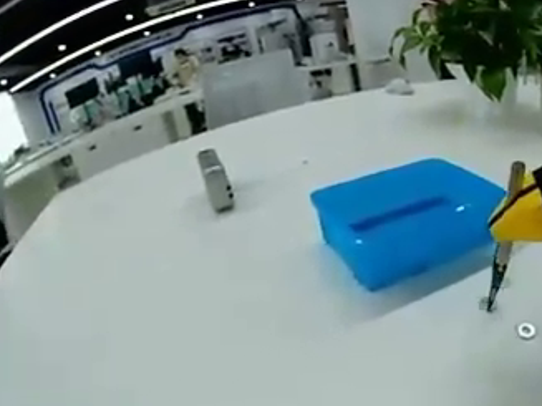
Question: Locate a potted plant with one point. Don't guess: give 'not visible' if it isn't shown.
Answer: 494,32

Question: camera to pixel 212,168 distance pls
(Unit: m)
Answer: Around 0.49 metres.

